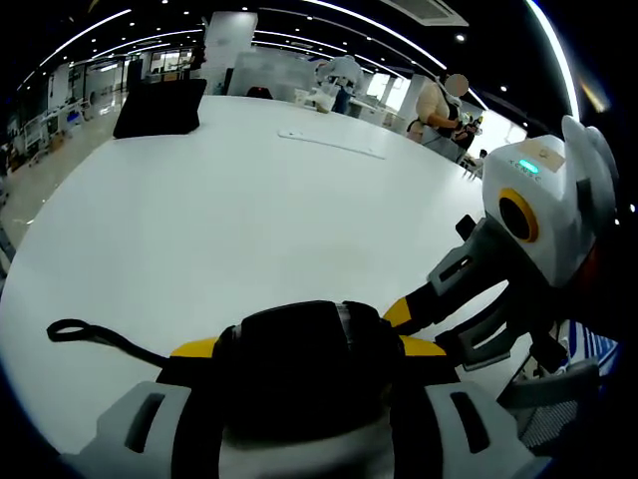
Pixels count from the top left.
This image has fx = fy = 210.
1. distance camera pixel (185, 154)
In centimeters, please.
28.9 centimeters
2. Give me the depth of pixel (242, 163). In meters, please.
0.306 meters
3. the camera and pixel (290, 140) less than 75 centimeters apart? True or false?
True
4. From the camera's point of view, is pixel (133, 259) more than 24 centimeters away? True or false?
False
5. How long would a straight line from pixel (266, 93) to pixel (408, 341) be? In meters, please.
1.135 meters
